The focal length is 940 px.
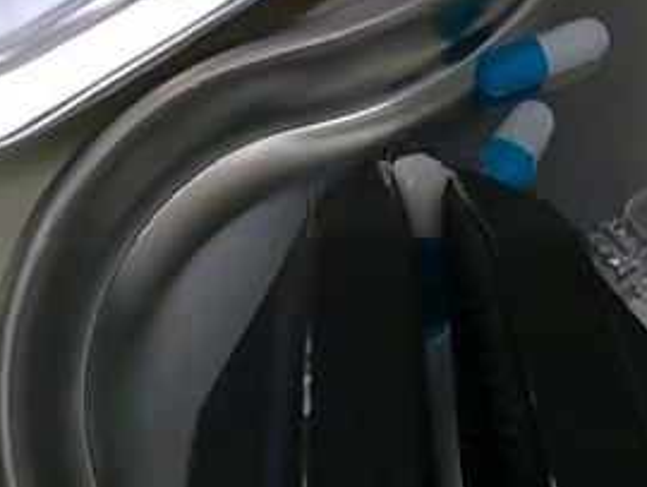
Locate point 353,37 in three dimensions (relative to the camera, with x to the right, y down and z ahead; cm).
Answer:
(0.4, -3.1, 13.8)

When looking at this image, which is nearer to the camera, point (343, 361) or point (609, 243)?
point (343, 361)

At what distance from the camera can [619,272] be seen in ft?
0.488

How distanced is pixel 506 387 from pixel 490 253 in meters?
0.015

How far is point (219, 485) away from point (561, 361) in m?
0.026

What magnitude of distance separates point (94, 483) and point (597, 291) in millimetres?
87

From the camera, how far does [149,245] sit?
0.494ft

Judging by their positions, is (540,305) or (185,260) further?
(185,260)

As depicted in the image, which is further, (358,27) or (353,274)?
(358,27)

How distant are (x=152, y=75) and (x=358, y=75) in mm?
32

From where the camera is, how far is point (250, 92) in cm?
14.1

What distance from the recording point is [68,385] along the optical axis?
0.456 ft

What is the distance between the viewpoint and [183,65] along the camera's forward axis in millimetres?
143

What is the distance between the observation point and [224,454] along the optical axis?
68 millimetres

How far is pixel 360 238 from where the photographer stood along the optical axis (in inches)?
3.33

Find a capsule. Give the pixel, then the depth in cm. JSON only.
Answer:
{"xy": [415, 176], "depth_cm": 10.6}

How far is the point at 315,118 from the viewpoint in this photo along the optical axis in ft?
0.504

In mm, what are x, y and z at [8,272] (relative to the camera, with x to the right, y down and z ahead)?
(-44, 4, 134)
